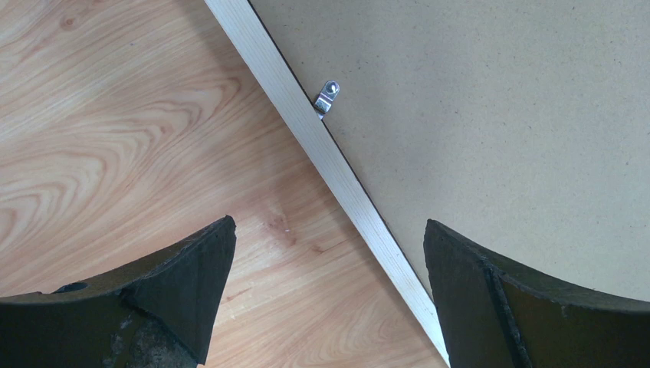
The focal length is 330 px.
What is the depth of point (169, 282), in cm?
8.9
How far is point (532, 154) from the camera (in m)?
0.236
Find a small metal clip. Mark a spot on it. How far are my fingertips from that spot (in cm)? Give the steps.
Where the fingertips would meet: pixel (327, 226), depth ≈ 14.9 cm
Small metal clip: pixel (328, 93), depth ≈ 20.5 cm
Forward = object depth - fingertip depth = 20.5 - 14.9 = 5.6 cm
Right of the fingertips ≈ 0.0 cm
Down from the fingertips ≈ -7.5 cm
Straight-line distance = sqrt(forward^2 + right^2 + down^2) = sqrt(5.6^2 + 0.0^2 + (-7.5)^2) = 9.4 cm
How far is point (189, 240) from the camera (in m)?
0.114
